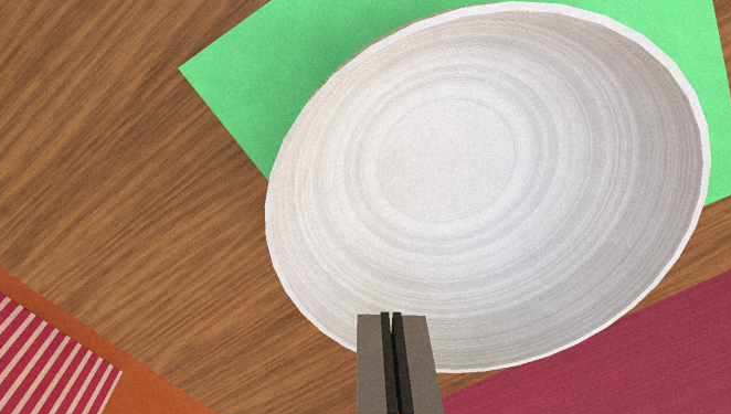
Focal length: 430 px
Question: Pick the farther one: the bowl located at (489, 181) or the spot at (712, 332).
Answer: It's the spot at (712, 332).

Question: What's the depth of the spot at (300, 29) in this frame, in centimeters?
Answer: I'd estimate 23 cm.

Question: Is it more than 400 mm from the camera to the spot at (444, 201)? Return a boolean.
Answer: false

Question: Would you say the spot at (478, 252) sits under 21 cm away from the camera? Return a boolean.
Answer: false

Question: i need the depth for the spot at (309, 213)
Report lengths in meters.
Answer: The spot at (309, 213) sits about 0.25 m away.

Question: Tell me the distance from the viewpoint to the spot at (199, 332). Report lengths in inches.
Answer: It's roughly 14 in from the lens.

